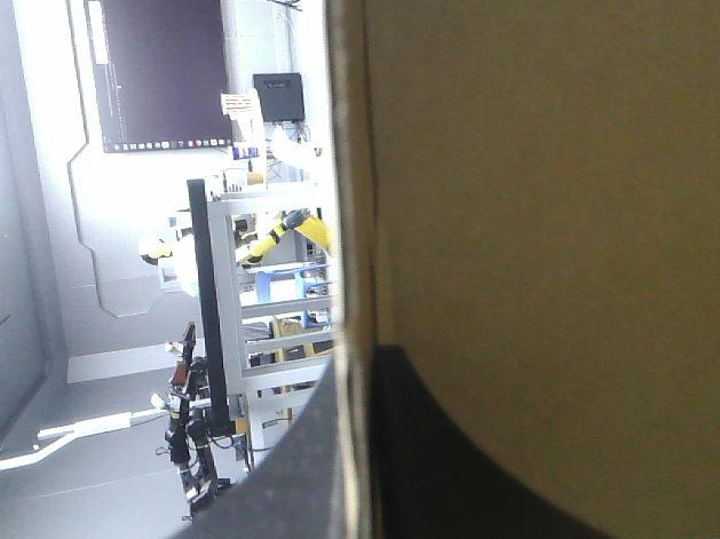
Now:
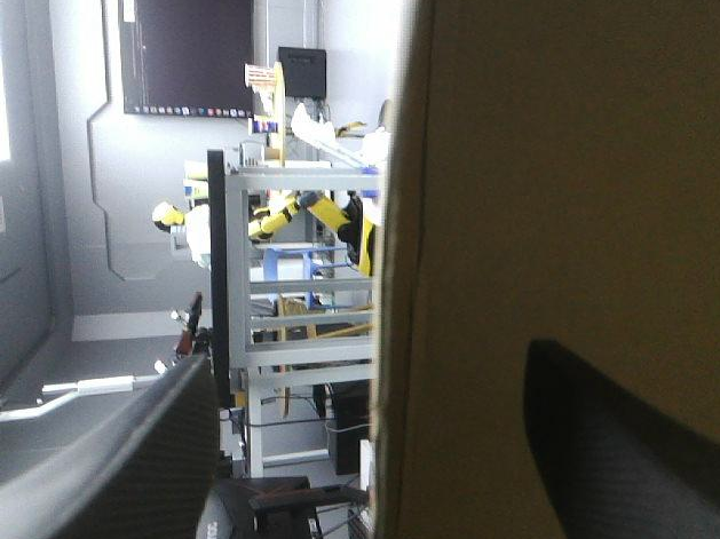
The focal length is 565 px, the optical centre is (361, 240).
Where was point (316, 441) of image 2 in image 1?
hidden
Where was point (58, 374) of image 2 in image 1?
[55, 418]
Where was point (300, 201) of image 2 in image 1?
[287, 222]
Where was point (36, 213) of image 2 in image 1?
[21, 258]
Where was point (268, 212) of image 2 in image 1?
[256, 235]
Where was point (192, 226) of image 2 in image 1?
[180, 256]
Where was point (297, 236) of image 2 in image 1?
[287, 257]
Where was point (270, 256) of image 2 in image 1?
[262, 279]
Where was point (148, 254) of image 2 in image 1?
[138, 290]
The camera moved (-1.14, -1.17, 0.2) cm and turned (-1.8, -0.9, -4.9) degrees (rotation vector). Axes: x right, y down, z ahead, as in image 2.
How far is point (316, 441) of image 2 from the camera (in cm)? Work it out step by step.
Same point in image 1: hidden, so can't triangulate
Depth ≈ 318.6 cm
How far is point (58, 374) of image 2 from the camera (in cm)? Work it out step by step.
Same point in image 1: (55, 418)
Lens distortion: small
Corrected for the turn = (55, 418) rotated by (1.8, 0.9, 4.9) degrees = (56, 371)
Parallax in y = 371 - 374 = -3 px, too small to triangulate
Depth ≈ 522.9 cm
